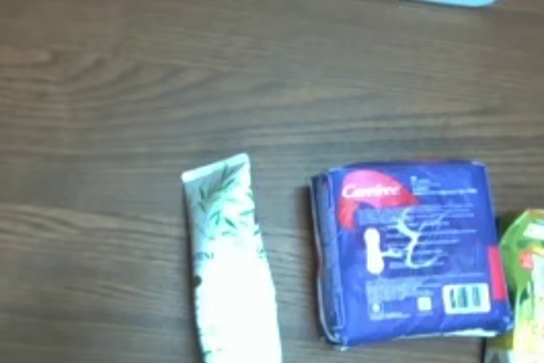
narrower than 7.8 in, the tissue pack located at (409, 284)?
yes

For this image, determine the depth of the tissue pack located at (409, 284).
It's roughly 456 mm from the lens.

